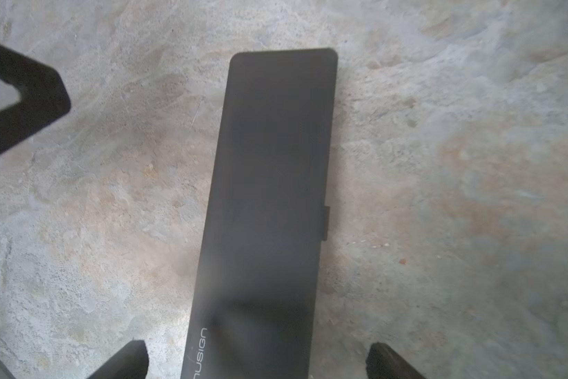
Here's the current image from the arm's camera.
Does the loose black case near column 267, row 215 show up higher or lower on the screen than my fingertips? In the image, the loose black case near column 267, row 215 appears higher than the fingertips.
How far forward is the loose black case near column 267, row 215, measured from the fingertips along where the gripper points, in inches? I'd say 2.6 inches.
